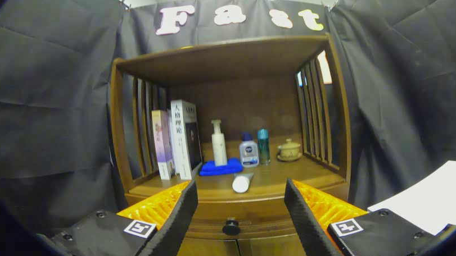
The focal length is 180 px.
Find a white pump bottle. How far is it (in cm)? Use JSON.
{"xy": [218, 137], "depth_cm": 59.6}
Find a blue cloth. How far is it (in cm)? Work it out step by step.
Position in the image: (210, 170)
Edges: (200, 169), (241, 164)
Size in the image = √((241 − 200)² + (169 − 164)²) = 41 px
Real size ≈ 12.7 cm
Depth = focal length × real size ÷ size in the image = 180 × 12.7 ÷ 41 = 55.8 cm
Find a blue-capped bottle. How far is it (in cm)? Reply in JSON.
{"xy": [263, 135], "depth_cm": 59.7}
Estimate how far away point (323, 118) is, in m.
0.490
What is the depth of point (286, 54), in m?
0.482
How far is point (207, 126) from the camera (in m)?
0.696
